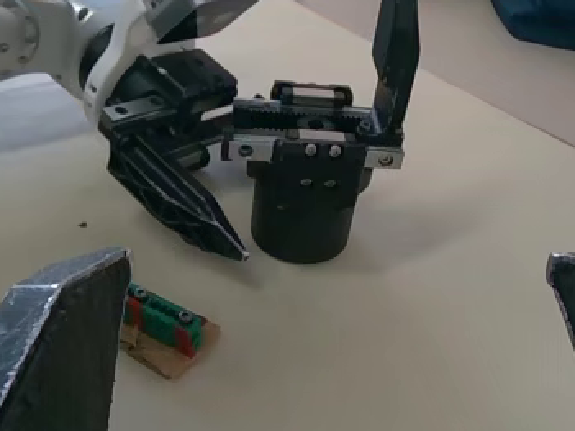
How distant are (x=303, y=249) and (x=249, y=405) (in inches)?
3.32

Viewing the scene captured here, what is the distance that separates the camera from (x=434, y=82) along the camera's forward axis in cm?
46.1

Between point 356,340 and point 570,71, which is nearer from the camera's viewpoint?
point 356,340

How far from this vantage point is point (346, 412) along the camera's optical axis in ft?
0.745

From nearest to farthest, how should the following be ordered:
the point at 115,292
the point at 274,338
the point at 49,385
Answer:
the point at 49,385 < the point at 115,292 < the point at 274,338

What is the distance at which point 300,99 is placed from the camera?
28.4cm

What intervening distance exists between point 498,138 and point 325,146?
0.606 feet

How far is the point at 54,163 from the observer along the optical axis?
0.329 m

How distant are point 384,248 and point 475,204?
0.070m

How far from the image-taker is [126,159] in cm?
28.4

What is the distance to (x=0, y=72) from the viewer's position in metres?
0.310

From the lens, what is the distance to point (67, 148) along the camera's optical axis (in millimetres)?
342

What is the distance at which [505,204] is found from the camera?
344mm

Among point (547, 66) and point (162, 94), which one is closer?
point (162, 94)

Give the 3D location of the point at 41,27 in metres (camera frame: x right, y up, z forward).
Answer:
(-0.114, 0.088, 0.301)

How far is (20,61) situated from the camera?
30.9cm

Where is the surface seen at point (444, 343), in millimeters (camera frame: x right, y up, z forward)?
(63, -51, 258)

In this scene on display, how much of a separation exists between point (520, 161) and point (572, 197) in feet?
0.133

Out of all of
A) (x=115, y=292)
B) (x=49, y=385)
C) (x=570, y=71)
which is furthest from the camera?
(x=570, y=71)

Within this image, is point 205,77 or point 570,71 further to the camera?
point 570,71

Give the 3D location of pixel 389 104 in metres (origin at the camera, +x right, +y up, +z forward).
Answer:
(0.043, 0.046, 0.266)

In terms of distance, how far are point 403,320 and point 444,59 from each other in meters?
0.294

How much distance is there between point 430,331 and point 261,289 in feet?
0.234
